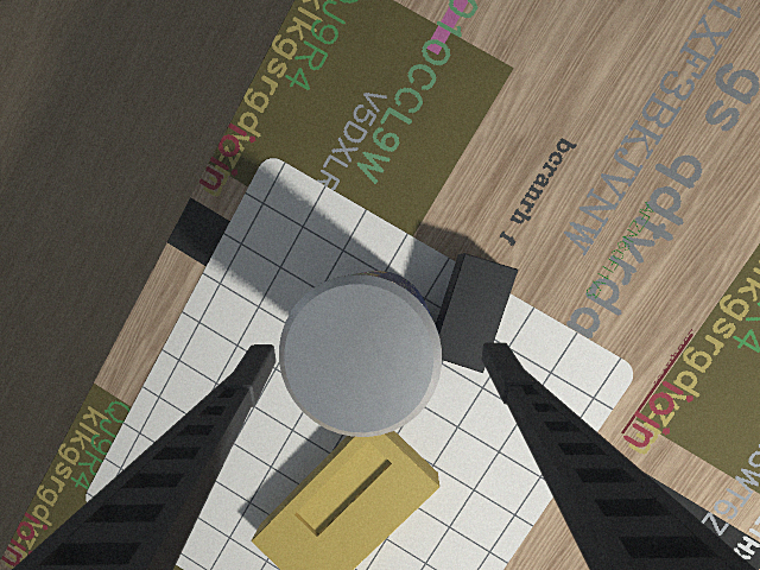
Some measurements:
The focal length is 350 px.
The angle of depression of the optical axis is 84 degrees.
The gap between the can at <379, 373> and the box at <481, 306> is 4 mm.
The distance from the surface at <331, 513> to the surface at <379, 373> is 173 mm.
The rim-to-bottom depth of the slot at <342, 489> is 4 mm.
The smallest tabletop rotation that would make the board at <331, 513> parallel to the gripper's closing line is 46 degrees.
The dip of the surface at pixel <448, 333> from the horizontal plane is 0 degrees.
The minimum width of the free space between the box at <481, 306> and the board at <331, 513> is 66 mm.
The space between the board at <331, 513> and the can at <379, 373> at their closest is 33 mm.
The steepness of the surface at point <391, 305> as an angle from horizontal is 0 degrees.
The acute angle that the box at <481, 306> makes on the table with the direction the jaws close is 72 degrees.
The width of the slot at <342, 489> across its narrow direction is 24 mm.
